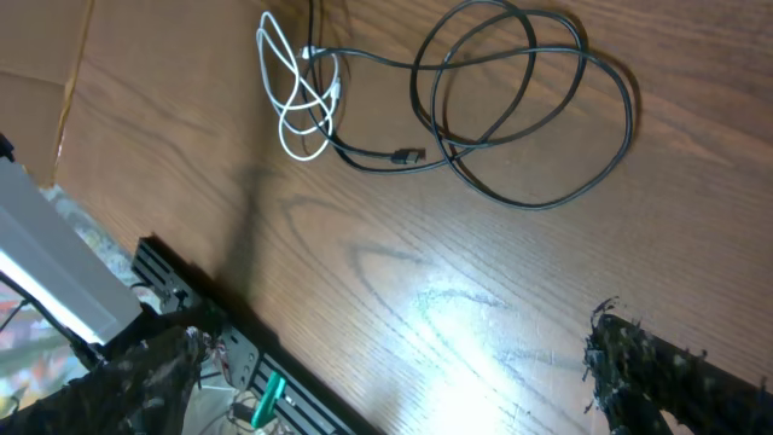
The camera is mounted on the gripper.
Straight-line range from the fingertips to the small plug at <406, 156>: 33 cm.
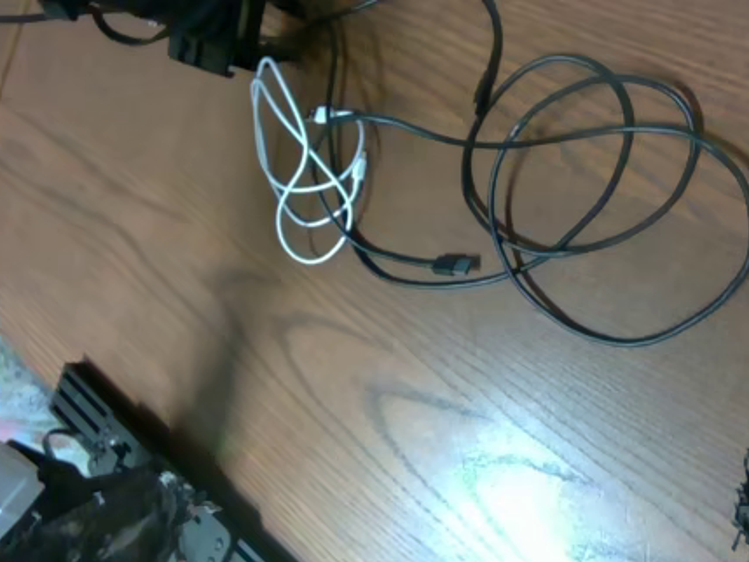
Straight-line range from the fingertips to the small plug at <454, 262>: 34 cm.
